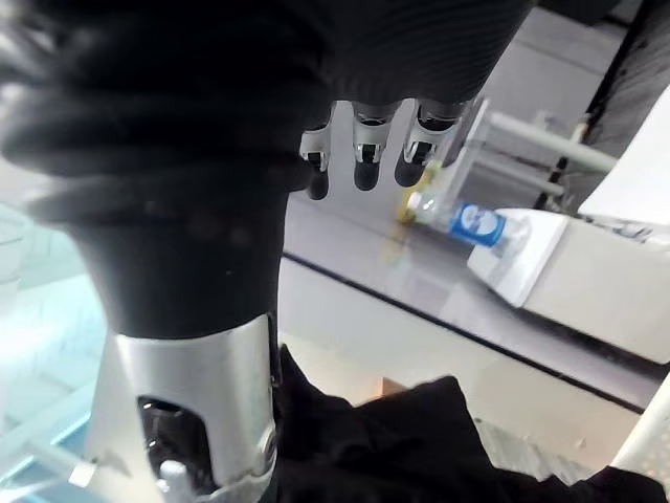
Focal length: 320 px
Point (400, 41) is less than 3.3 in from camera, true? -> Yes
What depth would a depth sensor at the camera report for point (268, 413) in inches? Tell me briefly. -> From where the picture was taken, point (268, 413) is about 2.9 in away.
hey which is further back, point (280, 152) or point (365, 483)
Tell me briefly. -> Comparing how far point (280, 152) and point (365, 483) are from the camera, the farther is point (365, 483).
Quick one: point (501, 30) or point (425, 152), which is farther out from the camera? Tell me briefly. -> Between point (425, 152) and point (501, 30), the object deeper in the scene is point (425, 152).
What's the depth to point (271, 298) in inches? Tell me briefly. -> The depth of point (271, 298) is 2.8 in.
